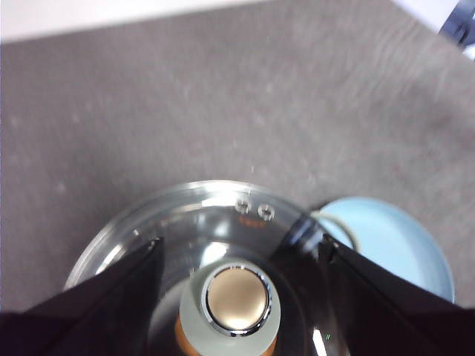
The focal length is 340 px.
> Estimate the knob's real width, not how big it looks in the image. Roughly is fine. Spell it out.
four centimetres
> depth from camera for the knob
Roughly is fine. Spell it out.
twenty-one centimetres
